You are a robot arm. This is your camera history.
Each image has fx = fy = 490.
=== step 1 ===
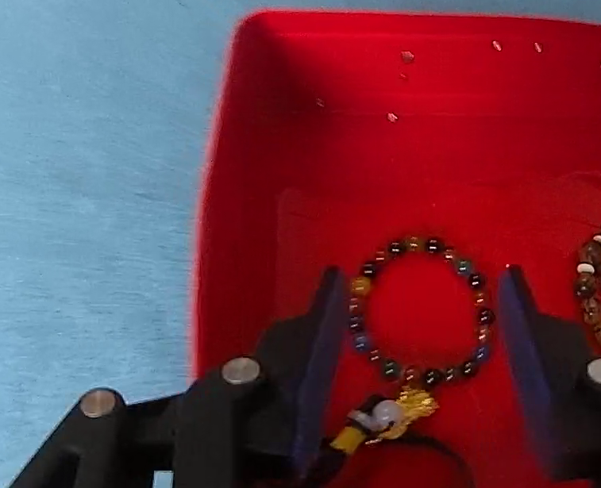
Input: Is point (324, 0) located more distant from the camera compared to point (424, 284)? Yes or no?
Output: yes
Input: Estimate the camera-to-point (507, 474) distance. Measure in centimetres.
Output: 16.2
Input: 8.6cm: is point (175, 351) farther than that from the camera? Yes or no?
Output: yes
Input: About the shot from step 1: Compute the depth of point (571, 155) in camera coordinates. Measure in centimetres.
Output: 21.9
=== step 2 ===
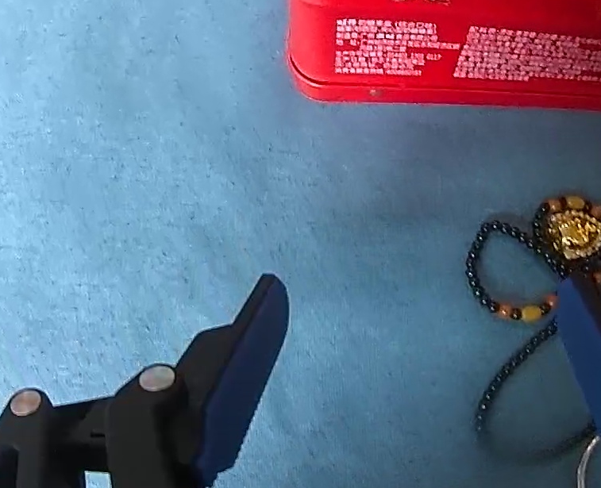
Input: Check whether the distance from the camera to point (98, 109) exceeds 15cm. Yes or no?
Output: yes
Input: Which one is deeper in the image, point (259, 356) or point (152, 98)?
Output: point (152, 98)
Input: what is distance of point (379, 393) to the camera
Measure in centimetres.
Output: 15.0
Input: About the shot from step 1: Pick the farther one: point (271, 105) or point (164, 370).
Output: point (271, 105)
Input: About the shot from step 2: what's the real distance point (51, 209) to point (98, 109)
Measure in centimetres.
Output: 4.6
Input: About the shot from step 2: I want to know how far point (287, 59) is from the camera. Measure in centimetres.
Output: 19.2
